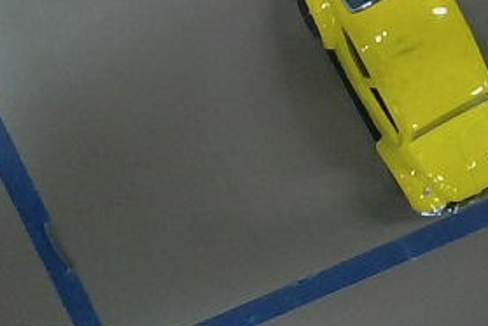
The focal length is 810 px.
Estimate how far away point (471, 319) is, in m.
0.32
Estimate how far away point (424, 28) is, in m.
0.26
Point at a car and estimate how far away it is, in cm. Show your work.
Pixel: (383, 14)
Edges: (349, 90), (468, 23)
Size in pixels = √((468 - 349)² + (90 - 23)²) = 137 px
Physical size ≈ 4.5 cm
Distance = focal length · physical size / size in pixels = 810 · 4.5 / 137 = 26.6 cm
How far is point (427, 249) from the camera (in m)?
0.31
